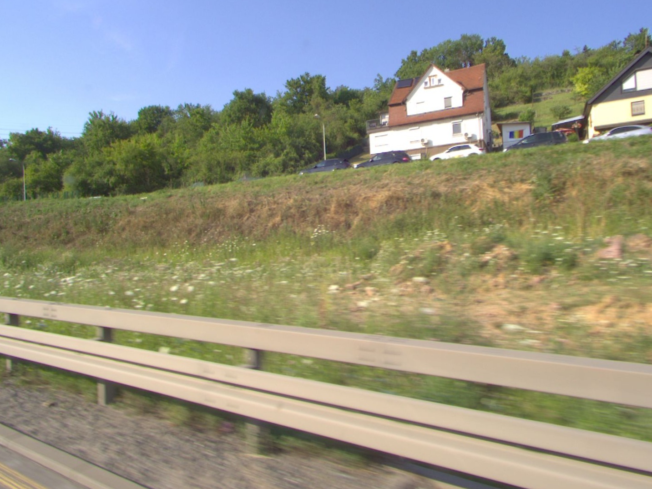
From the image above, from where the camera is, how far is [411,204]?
2399 cm

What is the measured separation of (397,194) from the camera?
2416 cm

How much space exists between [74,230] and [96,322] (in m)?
32.4

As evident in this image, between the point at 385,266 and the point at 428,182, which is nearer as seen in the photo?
the point at 385,266

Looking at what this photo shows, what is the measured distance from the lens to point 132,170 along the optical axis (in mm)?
57614

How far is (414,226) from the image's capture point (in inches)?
839

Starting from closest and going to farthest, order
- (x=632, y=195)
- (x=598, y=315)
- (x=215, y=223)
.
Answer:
(x=598, y=315) < (x=632, y=195) < (x=215, y=223)

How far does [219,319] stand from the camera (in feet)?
24.6

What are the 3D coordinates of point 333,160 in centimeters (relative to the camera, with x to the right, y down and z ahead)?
(111, -1192, 6639)

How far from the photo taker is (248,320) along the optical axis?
23.2ft

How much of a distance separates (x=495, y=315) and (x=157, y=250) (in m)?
22.4

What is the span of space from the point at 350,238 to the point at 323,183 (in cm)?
1062

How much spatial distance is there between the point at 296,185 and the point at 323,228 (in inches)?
352

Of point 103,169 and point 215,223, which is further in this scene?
point 103,169

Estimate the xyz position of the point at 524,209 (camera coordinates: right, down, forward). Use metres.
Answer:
(8.81, -1.47, 19.48)

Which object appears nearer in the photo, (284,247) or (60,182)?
(284,247)

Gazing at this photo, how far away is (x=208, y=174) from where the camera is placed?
59561 millimetres

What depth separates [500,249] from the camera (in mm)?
11184

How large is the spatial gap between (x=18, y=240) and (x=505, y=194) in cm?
3352

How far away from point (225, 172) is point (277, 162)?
7.52 metres

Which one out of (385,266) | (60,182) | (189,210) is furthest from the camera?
(60,182)

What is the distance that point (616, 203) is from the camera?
17574mm

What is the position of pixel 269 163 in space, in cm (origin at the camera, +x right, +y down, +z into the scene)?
(-725, -997, 5780)
